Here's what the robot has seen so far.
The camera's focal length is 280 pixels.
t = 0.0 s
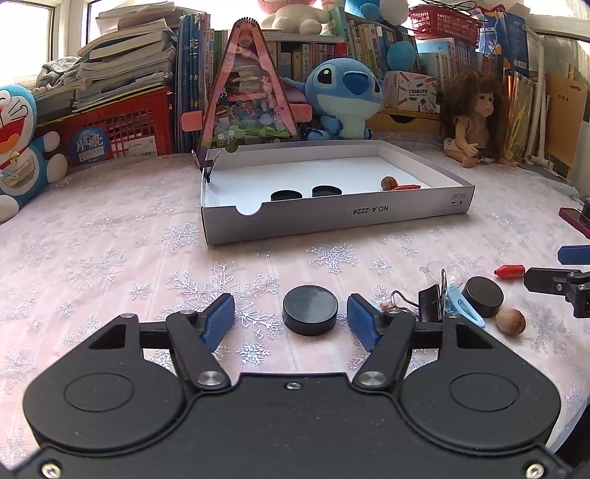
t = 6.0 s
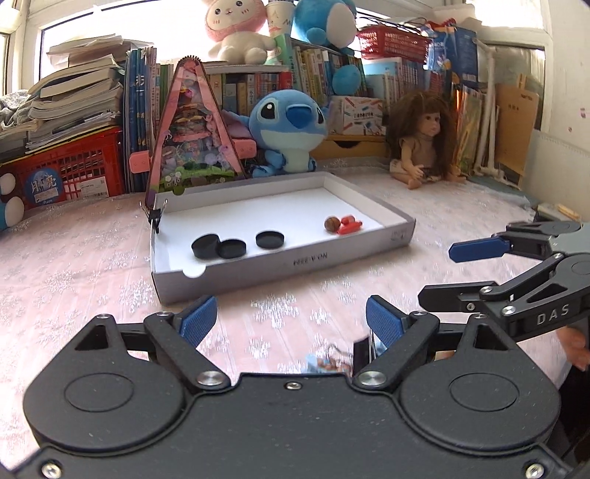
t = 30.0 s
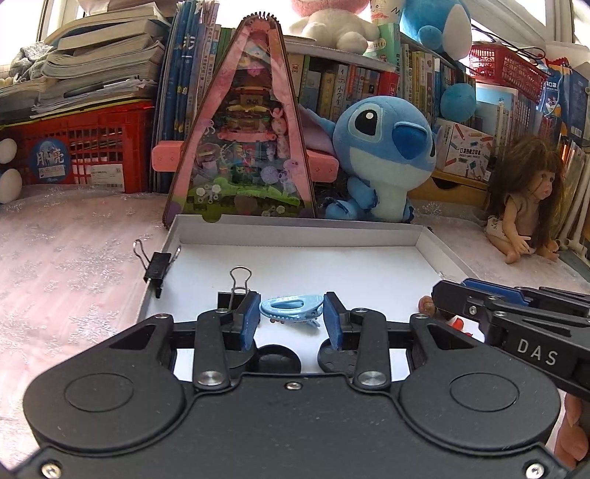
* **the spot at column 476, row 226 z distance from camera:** 45.4 centimetres
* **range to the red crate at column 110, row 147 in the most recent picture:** 32.4 centimetres
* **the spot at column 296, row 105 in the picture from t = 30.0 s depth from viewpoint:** 25.7 centimetres
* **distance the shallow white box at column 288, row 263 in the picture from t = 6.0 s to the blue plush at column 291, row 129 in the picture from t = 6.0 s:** 28.7 centimetres
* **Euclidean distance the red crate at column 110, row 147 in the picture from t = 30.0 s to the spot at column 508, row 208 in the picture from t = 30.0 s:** 67.8 centimetres
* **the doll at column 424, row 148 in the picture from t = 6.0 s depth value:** 59.3 centimetres
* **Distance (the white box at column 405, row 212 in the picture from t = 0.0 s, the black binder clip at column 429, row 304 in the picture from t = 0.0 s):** 14.1 centimetres
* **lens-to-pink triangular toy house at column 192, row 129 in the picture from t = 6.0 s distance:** 41.4 centimetres
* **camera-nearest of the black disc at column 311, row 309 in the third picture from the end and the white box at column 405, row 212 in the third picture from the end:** The black disc
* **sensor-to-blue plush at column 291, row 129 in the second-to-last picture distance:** 45.8 centimetres
